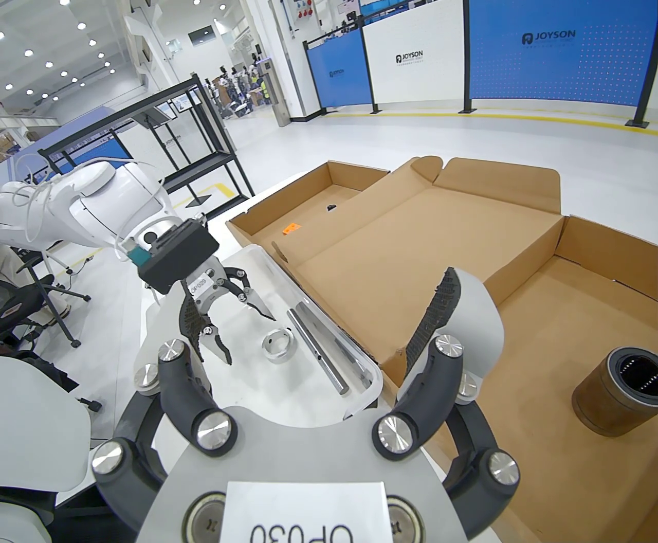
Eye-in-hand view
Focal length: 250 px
**Question:** For this image, determine the depth of the point at (x=343, y=285). Round it. Write numbers in words.
**Answer:** Thirty-four centimetres.

**Question:** At what distance from the camera does the point at (x=218, y=181) appear? Round it. Write numbers in words.
**Answer:** Three hundred four centimetres.

**Question:** Estimate depth: the point at (x=264, y=253). Round it. Write numbers in words.
**Answer:** Forty centimetres.

**Question:** Would you say the point at (x=460, y=61) or the point at (x=377, y=57) is farther from the camera?
**Answer:** The point at (x=377, y=57).

**Question:** Pick the nearer of the point at (x=223, y=32) and the point at (x=66, y=26).
**Answer:** The point at (x=66, y=26).

**Question:** Not the pixel distance, the real one: how far is the point at (x=460, y=61) from the point at (x=218, y=181)? Round it. Write numbers in words.
**Answer:** Two hundred ninety-six centimetres.

